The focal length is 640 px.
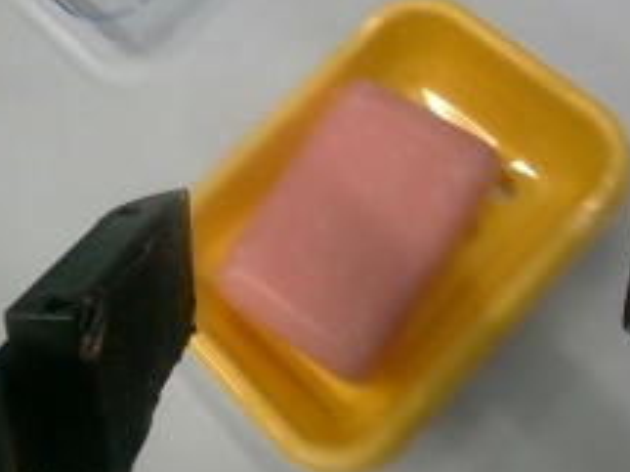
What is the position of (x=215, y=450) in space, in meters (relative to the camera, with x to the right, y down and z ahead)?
(-0.031, 0.067, 0.207)

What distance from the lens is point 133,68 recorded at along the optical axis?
0.250m

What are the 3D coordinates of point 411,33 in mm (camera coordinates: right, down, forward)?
(31, -65, 199)

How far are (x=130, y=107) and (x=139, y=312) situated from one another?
0.593 feet

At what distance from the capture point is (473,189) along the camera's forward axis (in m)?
0.171

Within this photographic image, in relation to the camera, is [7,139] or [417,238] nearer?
[417,238]

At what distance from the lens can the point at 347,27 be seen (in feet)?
0.778

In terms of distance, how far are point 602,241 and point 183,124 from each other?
0.153 m

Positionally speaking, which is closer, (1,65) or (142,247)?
(142,247)

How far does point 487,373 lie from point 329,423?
0.053m

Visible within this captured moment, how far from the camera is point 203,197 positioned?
0.191 m

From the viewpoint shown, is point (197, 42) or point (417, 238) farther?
point (197, 42)

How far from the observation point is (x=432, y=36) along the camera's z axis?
0.199 meters

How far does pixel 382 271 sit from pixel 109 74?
0.148 metres

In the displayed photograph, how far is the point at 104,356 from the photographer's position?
7.2 cm

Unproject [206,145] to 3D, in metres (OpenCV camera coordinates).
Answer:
(-0.039, -0.034, 0.235)

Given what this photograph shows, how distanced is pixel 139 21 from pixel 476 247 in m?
0.162

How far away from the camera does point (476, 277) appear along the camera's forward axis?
19.0cm

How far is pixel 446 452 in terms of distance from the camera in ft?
0.632

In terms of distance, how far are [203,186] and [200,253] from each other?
0.022 m

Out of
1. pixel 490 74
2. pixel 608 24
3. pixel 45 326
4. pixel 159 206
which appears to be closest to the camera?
pixel 45 326

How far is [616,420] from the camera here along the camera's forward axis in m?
0.186

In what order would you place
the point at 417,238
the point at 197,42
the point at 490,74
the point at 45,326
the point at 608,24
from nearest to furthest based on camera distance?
the point at 45,326
the point at 417,238
the point at 490,74
the point at 608,24
the point at 197,42
